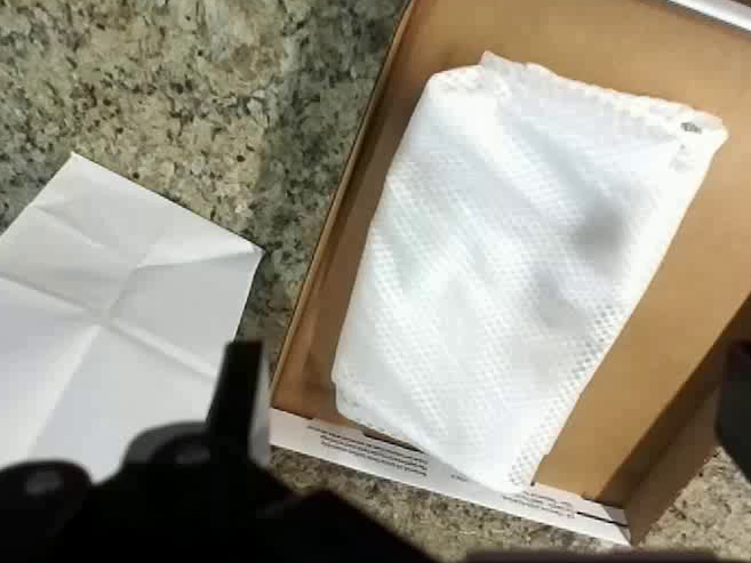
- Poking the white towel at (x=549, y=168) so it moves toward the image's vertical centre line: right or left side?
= right
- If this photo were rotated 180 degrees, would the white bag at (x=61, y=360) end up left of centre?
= no
